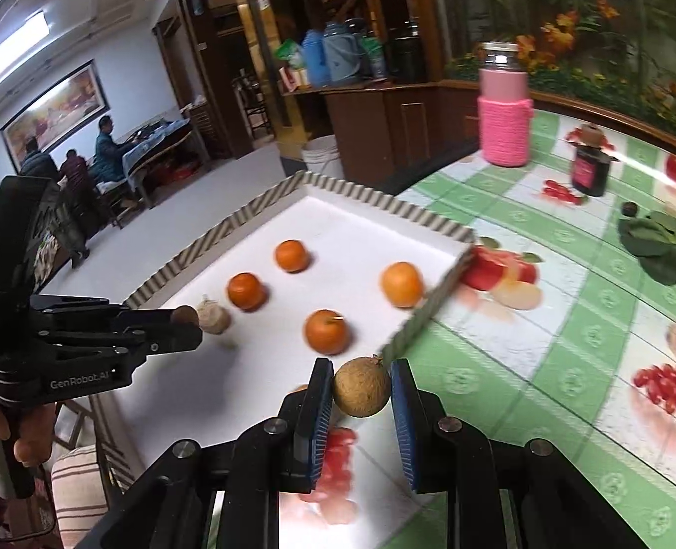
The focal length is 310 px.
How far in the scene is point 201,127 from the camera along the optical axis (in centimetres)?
334.3

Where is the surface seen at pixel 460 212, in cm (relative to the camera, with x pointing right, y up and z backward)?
(13.6, 7.1, -31.9)

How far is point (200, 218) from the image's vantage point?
235.9 centimetres

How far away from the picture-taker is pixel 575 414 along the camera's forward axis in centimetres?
13.6

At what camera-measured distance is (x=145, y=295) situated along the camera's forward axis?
26.5cm

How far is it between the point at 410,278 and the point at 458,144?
1.183 ft

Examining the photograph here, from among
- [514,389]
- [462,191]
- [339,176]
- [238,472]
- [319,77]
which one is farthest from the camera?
[339,176]

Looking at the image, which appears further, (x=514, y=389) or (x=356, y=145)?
(x=356, y=145)

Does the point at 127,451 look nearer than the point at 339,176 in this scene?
Yes

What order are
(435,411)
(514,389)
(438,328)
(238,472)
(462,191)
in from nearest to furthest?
(238,472), (435,411), (514,389), (438,328), (462,191)

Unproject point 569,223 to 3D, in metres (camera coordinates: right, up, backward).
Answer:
(0.254, 0.060, -0.264)

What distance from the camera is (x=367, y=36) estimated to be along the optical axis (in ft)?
4.102

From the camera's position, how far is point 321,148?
1.820 metres

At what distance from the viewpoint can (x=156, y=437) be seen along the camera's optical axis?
0.185 metres

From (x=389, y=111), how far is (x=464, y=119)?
34.6 cm

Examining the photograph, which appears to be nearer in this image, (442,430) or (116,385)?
(442,430)

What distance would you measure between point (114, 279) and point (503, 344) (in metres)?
2.711

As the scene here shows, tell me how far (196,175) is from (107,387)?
3874 millimetres

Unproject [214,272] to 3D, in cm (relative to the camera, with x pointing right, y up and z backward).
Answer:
(-13.0, 0.3, -30.5)

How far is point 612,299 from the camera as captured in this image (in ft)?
0.607

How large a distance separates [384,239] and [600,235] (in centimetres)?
24.4

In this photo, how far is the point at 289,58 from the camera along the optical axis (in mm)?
1492

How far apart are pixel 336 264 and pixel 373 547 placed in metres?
0.228
